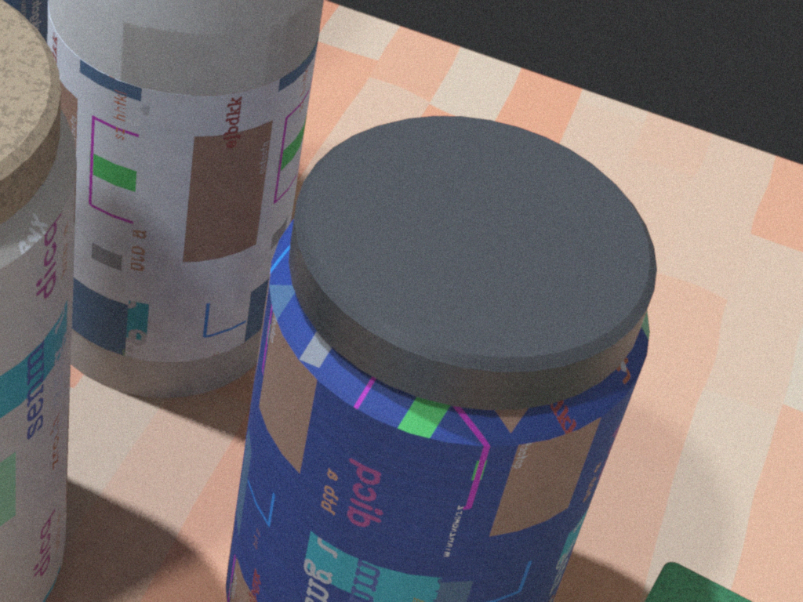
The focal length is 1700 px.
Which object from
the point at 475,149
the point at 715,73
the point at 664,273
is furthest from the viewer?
the point at 715,73

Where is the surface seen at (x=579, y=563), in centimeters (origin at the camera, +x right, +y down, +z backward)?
(4.8, 7.1, -45.9)

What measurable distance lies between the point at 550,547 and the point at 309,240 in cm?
9.0

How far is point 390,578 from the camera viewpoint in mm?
364

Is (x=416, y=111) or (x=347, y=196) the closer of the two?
(x=347, y=196)

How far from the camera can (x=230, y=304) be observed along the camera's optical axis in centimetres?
45.9

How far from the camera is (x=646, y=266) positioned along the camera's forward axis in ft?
1.13

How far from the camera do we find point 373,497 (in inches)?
13.68

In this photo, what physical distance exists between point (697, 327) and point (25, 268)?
26.3 cm

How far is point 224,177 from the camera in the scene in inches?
16.65

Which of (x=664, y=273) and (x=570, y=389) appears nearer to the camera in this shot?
(x=570, y=389)

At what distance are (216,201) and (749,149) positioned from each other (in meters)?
0.24

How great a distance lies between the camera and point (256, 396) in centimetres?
37.3

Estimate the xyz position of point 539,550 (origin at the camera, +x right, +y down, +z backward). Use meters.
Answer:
(0.030, 0.054, -0.369)

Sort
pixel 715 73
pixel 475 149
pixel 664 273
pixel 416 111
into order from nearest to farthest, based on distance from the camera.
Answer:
pixel 475 149, pixel 664 273, pixel 416 111, pixel 715 73

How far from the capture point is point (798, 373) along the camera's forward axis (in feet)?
1.72

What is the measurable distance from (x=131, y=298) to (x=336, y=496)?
12.0 centimetres

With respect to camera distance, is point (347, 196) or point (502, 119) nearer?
point (347, 196)

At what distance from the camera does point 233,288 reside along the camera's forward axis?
1.493ft

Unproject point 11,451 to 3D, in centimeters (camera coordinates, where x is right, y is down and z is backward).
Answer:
(-8.2, 3.2, -36.0)

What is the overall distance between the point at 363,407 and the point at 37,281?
6.8 cm

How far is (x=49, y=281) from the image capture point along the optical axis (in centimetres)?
33.9

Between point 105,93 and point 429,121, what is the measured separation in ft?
0.28
